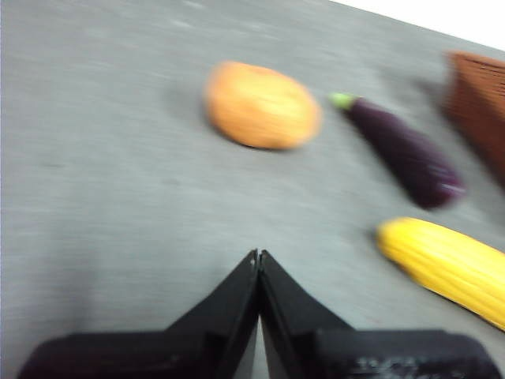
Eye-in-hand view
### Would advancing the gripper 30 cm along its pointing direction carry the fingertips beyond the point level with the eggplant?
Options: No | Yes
Yes

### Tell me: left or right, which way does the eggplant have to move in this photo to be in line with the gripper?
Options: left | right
left

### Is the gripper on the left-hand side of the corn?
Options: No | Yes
Yes

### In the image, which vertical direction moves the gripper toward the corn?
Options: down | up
down

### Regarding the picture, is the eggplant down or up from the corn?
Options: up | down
up

